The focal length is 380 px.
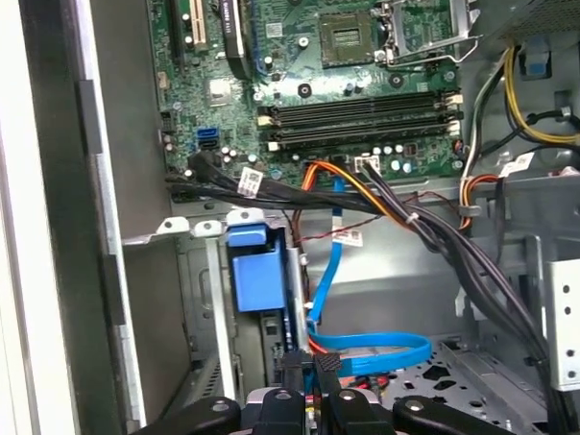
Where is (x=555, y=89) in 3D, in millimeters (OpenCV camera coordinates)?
(227, -109, 327)

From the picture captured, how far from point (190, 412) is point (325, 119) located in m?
0.253

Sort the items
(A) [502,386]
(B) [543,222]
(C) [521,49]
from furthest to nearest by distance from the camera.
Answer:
(C) [521,49] > (A) [502,386] > (B) [543,222]

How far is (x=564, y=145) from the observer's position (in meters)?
0.275

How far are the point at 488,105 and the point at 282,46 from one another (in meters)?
0.180

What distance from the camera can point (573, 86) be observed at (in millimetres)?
327

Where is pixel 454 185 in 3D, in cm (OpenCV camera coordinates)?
(14.0, -2.7, 32.5)

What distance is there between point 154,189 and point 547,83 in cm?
33.6

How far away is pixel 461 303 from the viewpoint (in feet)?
0.923

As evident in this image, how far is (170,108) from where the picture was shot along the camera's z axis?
1.038 ft

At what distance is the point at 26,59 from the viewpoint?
0.522 feet

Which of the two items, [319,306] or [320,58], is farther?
[320,58]

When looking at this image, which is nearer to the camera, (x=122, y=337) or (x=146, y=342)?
(x=122, y=337)

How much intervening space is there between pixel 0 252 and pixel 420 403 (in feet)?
1.252

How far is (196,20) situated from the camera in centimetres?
30.0

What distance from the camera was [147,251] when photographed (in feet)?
0.852

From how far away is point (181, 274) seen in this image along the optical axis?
0.333 meters

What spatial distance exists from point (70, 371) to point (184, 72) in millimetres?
239

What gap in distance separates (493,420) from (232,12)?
300 millimetres

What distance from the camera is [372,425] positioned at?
0.313ft

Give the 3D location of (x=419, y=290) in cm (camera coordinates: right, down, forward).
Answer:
(11.5, 6.5, 34.0)

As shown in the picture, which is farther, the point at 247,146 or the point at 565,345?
the point at 247,146

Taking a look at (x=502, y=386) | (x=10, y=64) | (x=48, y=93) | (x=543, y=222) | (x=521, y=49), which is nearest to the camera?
(x=48, y=93)
